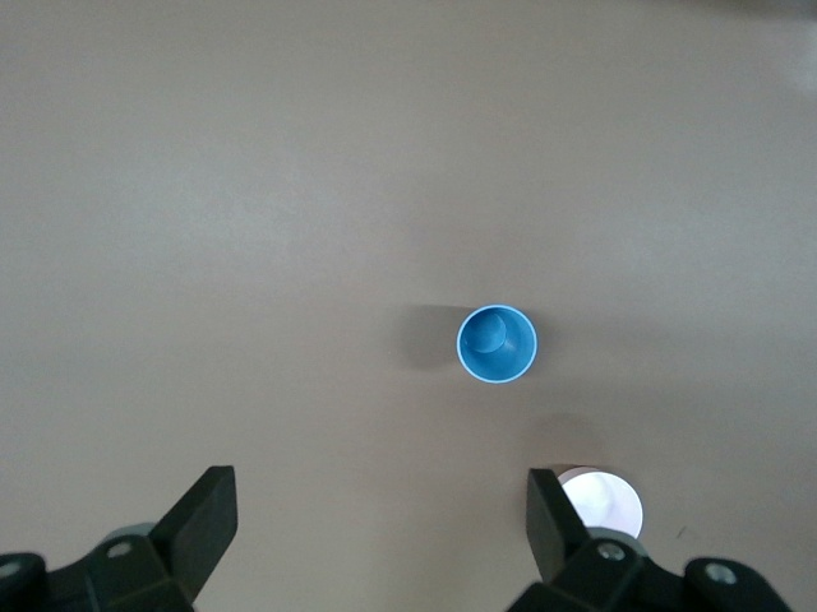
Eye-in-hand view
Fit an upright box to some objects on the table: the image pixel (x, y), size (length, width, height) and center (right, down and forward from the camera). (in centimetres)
- blue cup: [495, 343]; [8.3, 7.7, 7.9]; [10.1, 4.3, 58.8] cm

